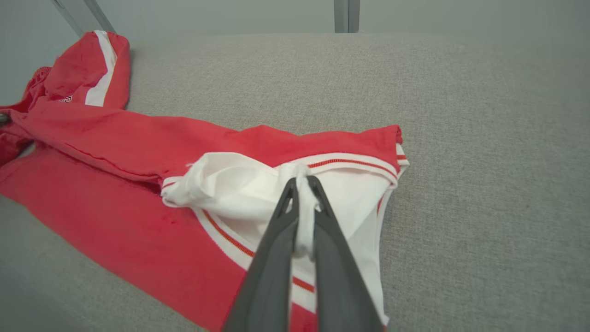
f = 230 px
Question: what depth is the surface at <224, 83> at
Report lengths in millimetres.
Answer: 301 mm

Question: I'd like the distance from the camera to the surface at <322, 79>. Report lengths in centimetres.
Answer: 27.2 cm

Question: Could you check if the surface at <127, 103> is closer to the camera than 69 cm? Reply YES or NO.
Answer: YES

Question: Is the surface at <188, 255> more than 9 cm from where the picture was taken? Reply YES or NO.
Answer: YES

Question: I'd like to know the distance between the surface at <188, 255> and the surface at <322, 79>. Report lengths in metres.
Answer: 0.227 m

